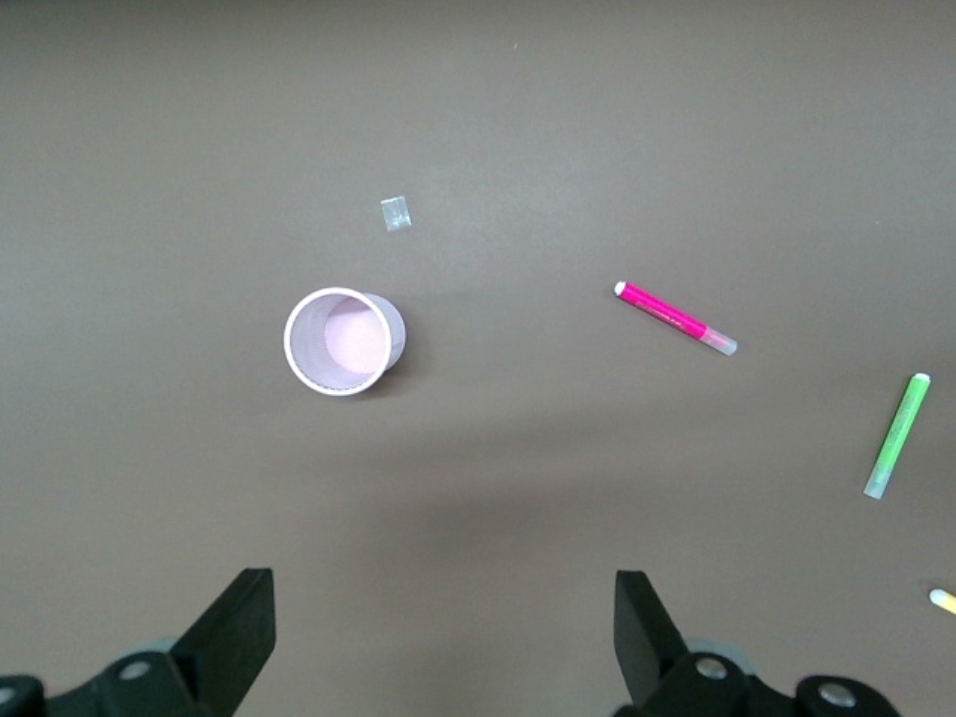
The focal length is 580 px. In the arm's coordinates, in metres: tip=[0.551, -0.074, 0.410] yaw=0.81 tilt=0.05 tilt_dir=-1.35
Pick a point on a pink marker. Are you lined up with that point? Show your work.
Pink marker: at (625, 292)
Spot straight below the gripper: (484, 372)
Gap right in the picture: about 0.138 m
Gap up in the picture: about 0.077 m
Picture right, in the arm's axes = (cos(yaw), sin(yaw)) = (cos(0.81), sin(0.81)) = (0.689, 0.724)
Picture up, in the arm's axes = (-sin(yaw), cos(yaw)) = (-0.724, 0.689)
Move = gap right * picture right + gap up * picture up = 0.138 * (0.689, 0.724) + 0.077 * (-0.724, 0.689) = (0.039, 0.153) m
New position = tip + move = (0.551, -0.074) + (0.039, 0.153) = (0.590, 0.079) m
Length of the move = sqrt(0.039^2 + 0.153^2) = 0.158 m
Lined up (within 0.02 m)? 0.158 >= 0.02, so no
